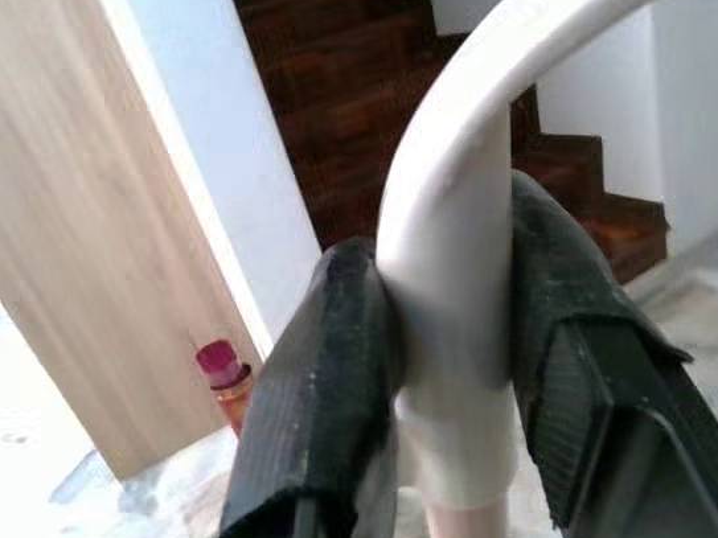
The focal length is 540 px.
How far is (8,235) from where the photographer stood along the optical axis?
1043 mm

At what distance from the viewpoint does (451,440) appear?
93 millimetres

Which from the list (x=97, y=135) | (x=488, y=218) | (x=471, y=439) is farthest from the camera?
(x=97, y=135)

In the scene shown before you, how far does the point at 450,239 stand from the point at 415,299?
11 mm

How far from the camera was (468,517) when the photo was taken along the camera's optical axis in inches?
4.12

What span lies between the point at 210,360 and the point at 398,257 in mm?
1111

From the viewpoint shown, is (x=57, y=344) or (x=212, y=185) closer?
(x=212, y=185)

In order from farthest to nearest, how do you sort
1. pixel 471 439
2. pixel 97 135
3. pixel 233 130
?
pixel 97 135, pixel 233 130, pixel 471 439

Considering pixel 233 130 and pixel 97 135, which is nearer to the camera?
pixel 233 130

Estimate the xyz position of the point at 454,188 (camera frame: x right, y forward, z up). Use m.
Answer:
(0.012, 0.065, 0.010)

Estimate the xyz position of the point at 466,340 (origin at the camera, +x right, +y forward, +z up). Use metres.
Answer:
(0.016, 0.078, -0.010)

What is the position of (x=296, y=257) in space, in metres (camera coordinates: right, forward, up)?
(-0.102, 0.883, 0.020)

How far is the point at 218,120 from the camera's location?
76.8 centimetres

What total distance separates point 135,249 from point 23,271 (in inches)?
8.17

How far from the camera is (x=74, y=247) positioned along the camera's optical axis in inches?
43.21

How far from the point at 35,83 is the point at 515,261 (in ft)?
3.77

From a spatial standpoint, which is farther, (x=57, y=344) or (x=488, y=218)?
(x=57, y=344)

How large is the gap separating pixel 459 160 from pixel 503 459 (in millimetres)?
61

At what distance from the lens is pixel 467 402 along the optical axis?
87 millimetres

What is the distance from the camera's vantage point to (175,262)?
1.19 meters

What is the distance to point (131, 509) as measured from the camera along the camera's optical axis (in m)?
1.20

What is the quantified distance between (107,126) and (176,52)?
0.41 metres

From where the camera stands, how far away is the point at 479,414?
3.50 inches
